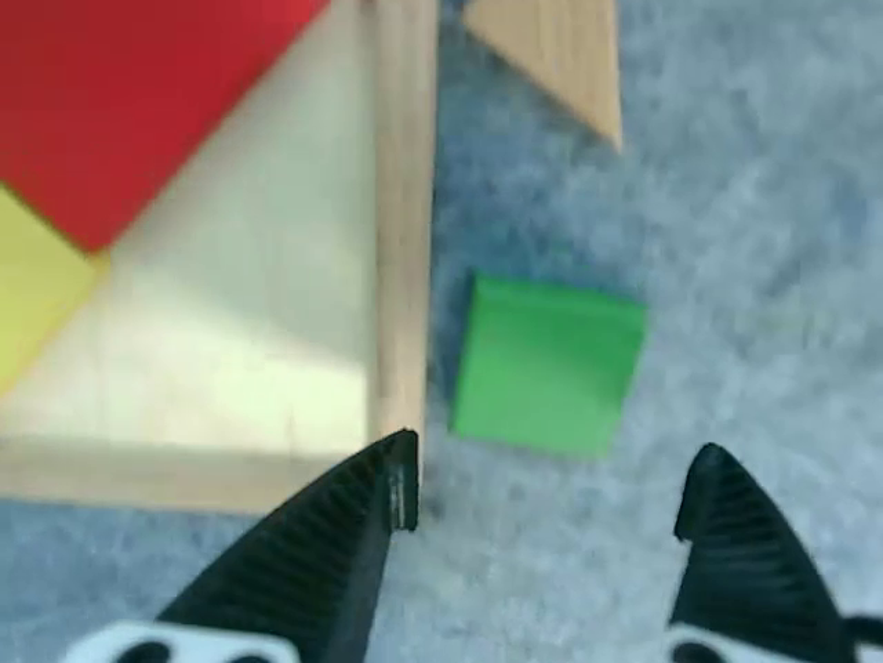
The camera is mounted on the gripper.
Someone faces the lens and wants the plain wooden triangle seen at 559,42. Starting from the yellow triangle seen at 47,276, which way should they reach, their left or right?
left
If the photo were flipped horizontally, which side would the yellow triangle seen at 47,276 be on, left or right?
right
